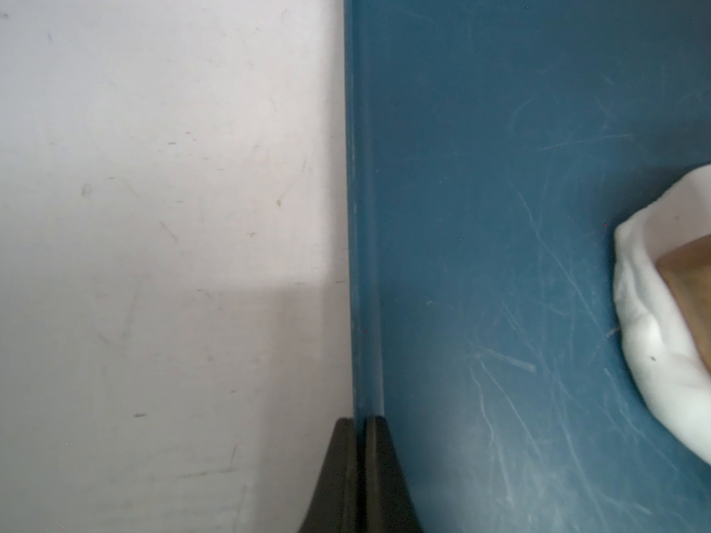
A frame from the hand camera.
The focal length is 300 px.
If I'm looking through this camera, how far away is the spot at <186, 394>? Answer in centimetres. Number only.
9.9
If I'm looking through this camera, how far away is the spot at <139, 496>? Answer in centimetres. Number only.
9.6
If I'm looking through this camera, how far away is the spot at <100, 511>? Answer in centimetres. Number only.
9.5
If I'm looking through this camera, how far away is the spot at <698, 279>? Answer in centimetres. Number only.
8.4
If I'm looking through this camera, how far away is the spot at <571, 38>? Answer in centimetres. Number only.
11.2
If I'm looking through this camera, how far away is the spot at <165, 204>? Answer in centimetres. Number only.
10.4
